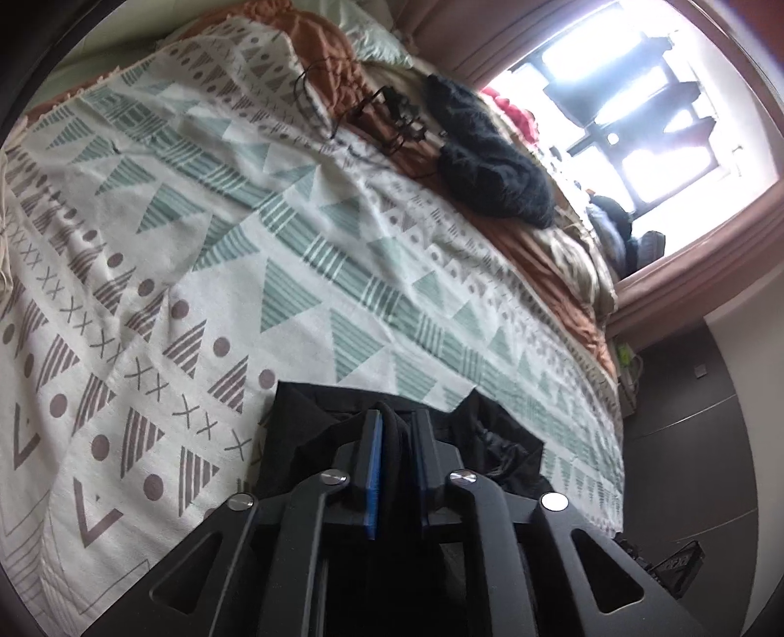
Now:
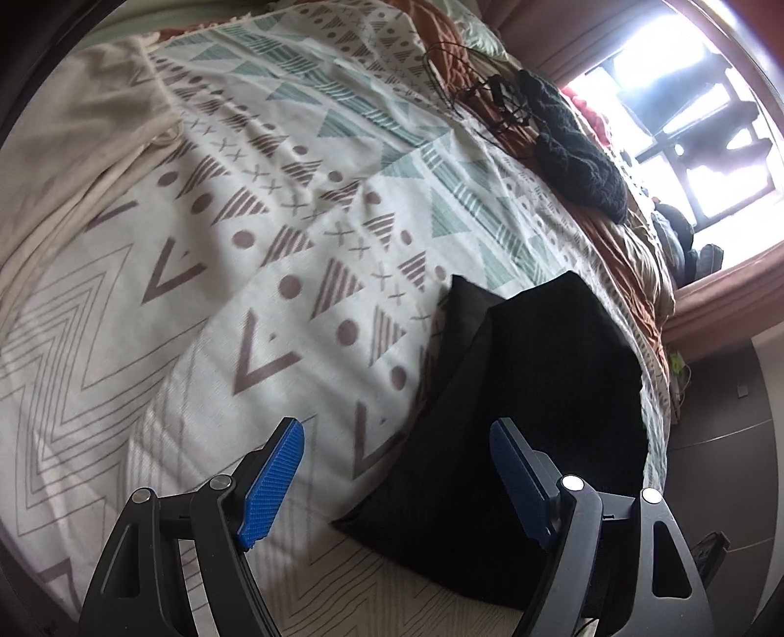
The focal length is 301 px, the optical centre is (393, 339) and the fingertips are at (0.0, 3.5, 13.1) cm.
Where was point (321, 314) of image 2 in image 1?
[128, 472]
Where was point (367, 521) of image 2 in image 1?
out of view
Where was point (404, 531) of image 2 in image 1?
out of view
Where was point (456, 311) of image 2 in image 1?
[278, 429]
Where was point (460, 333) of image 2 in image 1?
[280, 458]
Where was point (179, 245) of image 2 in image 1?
[22, 412]
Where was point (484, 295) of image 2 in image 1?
[319, 399]
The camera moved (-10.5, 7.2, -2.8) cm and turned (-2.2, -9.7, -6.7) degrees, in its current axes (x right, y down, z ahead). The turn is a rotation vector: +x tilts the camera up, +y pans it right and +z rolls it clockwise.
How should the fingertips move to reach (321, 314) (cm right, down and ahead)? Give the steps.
Same point in image 1: (128, 472)
Lens distortion: too large to triangulate
Estimated depth ≈ 17.3 cm
Right of the camera = (x - centre x) × depth / focal length = (321 - 393) × 17.3 / 301 = -4.1 cm
Down from the camera = (y - centre y) × depth / focal length = (314 - 339) × 17.3 / 301 = -1.4 cm
From the fingertips = (right, down, depth) - fingertips = (-4.1, -1.4, 17.3) - (0.0, 3.5, 13.1) = (-4.1, -4.9, 4.2) cm
If I closed now, would that point be between the fingertips? no
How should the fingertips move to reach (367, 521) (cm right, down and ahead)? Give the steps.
Same point in image 1: out of view, so can't triangulate
Estimated depth ≈ 14.0 cm
Right of the camera ≈ -1.4 cm
Down from the camera ≈ 9.7 cm
From the fingertips = (right, down, depth) - fingertips = (-1.4, 9.7, 14.0) - (0.0, 3.5, 13.1) = (-1.4, 6.2, 0.9) cm
If I closed now, would that point be between the fingertips? no
